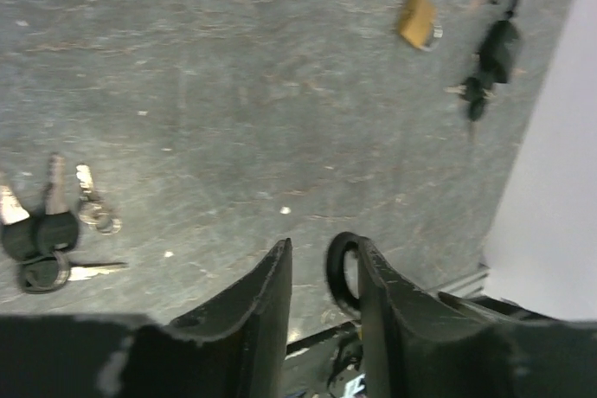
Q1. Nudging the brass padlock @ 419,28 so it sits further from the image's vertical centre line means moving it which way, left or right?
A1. right

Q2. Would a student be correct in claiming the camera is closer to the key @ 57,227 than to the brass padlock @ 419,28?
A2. yes

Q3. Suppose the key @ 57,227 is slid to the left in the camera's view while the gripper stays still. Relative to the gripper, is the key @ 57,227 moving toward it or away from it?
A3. away from it

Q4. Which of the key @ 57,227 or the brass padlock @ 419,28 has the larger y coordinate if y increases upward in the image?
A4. the brass padlock

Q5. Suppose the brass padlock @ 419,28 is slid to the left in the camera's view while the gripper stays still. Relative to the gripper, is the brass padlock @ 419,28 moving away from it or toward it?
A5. toward it

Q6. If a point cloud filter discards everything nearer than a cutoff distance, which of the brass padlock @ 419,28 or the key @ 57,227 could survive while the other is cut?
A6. the brass padlock

